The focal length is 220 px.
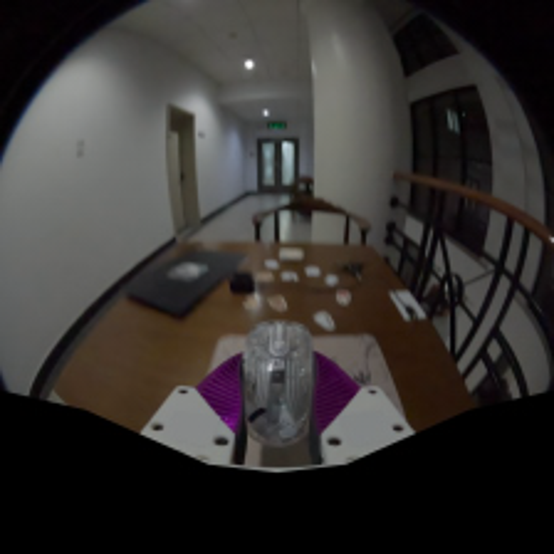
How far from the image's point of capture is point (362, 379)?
0.874 ft

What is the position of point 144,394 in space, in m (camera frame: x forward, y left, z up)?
(0.231, 0.191, -0.170)

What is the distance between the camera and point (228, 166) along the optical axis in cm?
490.1

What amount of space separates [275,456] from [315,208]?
1.372 metres

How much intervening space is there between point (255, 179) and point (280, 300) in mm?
7116

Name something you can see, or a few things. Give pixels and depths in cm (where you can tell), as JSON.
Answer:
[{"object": "wooden table", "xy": [149, 335], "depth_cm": 34.2}, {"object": "translucent grey mouse", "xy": [278, 389]}]

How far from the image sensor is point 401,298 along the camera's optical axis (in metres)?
0.444

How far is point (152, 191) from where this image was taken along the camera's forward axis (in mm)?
2235

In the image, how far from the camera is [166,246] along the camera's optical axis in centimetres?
279.8

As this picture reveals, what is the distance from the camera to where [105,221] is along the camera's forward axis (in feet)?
5.021

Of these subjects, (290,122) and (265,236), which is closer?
(265,236)

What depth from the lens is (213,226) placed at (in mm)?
3812

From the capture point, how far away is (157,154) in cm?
212.6

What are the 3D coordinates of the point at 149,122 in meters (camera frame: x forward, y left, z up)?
(1.720, 1.540, 1.853)

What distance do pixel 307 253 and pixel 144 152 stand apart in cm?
248.0

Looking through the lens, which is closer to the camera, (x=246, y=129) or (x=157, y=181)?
(x=157, y=181)

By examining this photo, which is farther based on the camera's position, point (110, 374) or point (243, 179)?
point (243, 179)

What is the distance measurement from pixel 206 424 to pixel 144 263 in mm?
2756
